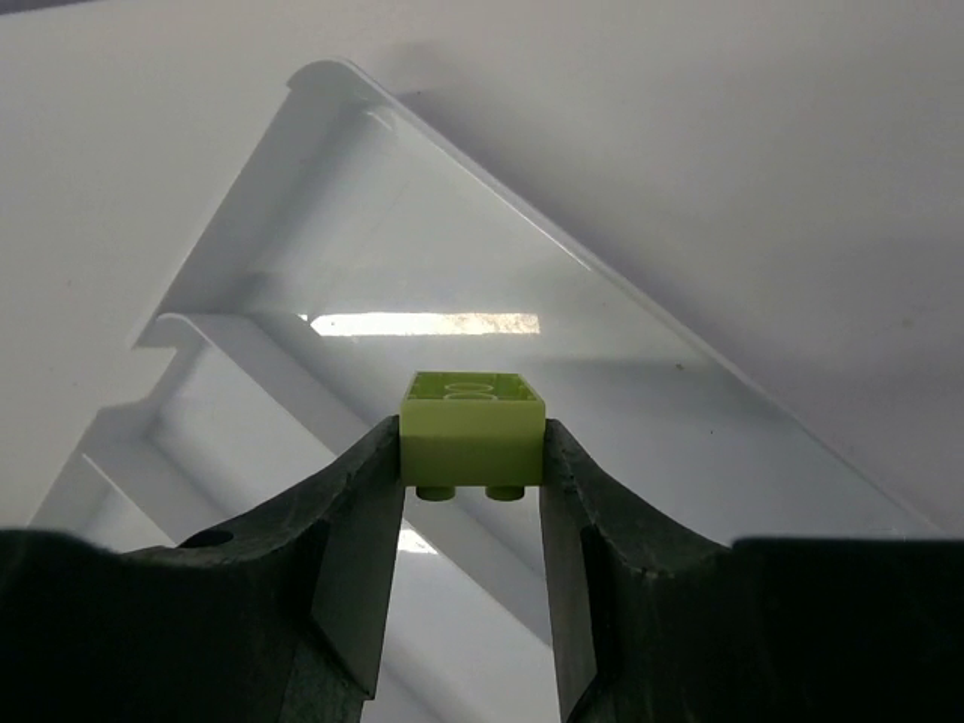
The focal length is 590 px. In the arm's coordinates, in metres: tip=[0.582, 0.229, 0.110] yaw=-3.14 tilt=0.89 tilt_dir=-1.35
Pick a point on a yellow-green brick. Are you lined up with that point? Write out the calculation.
Yellow-green brick: pixel (473, 430)
Where the gripper would land if lowered vertically: (472, 431)
Offset right in the picture ~ 0.005 m
Offset up in the picture ~ 0.003 m
Picture right, in the arm's axes = (cos(yaw), sin(yaw)) = (cos(-3.14), sin(-3.14)) = (-1.000, -0.002)
Picture up, in the arm's axes = (-sin(yaw), cos(yaw)) = (0.002, -1.000)
Move = offset right * picture right + offset up * picture up = 0.005 * (-1.000, -0.002) + 0.003 * (0.002, -1.000) = (-0.005, -0.003) m
New position = tip + move = (0.582, 0.229) + (-0.005, -0.003) = (0.577, 0.226) m
Distance to move = sqrt((-0.005)**2 + (-0.003)**2) = 0.006 m
Lined up (within 0.02 m)? 0.006 < 0.02, so yes
